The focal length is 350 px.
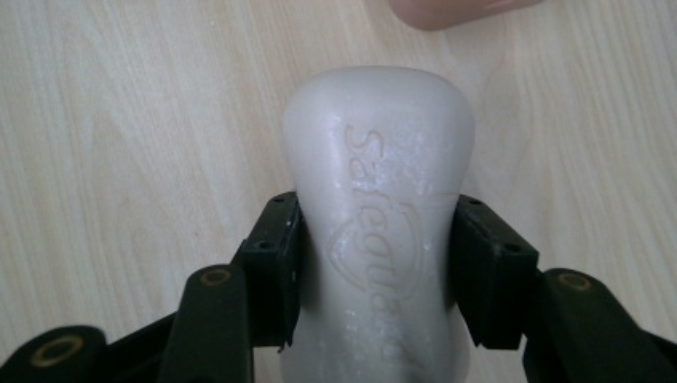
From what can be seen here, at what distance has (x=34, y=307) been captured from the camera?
0.151 meters

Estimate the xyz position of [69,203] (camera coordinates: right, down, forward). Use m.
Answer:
(-0.118, 0.005, 0.152)

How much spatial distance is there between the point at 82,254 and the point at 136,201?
0.109 feet

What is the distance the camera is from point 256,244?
0.226 ft

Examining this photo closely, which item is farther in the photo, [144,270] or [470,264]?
[144,270]

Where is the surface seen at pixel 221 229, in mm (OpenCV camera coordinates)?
(-52, 17, 156)

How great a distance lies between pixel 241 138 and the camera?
0.512ft

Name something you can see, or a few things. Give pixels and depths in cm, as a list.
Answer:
- white soap bar [380, 208]: 6.8 cm

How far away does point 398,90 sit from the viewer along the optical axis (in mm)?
71

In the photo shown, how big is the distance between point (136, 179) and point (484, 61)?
168 mm

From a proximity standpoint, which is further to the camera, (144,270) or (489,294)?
(144,270)

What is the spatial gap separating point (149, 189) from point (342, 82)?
119mm

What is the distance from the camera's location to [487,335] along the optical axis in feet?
0.229

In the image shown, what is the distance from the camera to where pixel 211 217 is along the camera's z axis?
155 mm

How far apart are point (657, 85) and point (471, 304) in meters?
0.174

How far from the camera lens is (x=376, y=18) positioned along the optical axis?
159mm

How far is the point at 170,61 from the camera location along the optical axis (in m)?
0.154

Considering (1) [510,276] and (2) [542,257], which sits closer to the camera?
(1) [510,276]
